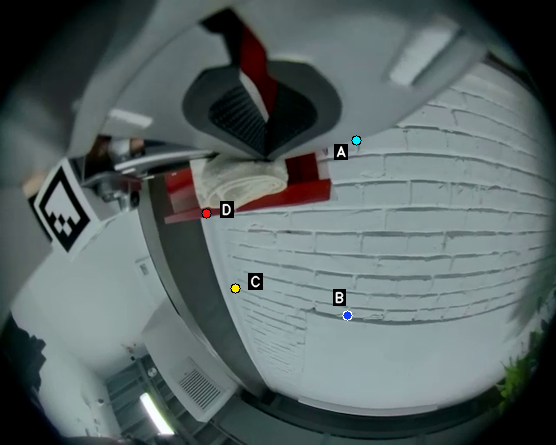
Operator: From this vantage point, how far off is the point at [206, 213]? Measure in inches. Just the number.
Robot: 7.0
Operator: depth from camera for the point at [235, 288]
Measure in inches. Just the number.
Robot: 24.7
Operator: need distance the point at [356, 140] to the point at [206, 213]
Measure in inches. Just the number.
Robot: 14.0
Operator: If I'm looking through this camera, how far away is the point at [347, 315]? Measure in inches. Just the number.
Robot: 14.2
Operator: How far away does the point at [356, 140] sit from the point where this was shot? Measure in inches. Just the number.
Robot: 9.7
